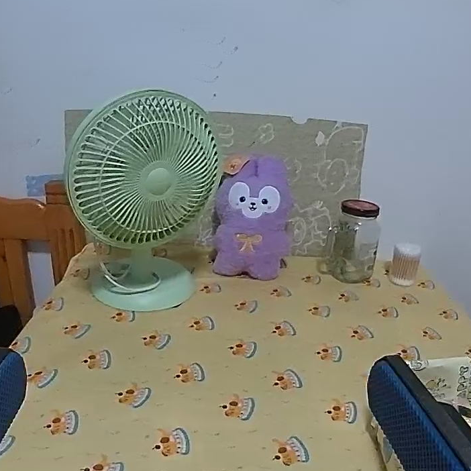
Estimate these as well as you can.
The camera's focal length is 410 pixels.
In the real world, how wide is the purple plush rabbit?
~12.2cm

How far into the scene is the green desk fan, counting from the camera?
~50.5cm

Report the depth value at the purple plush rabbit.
~71.4cm

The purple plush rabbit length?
~22.0cm

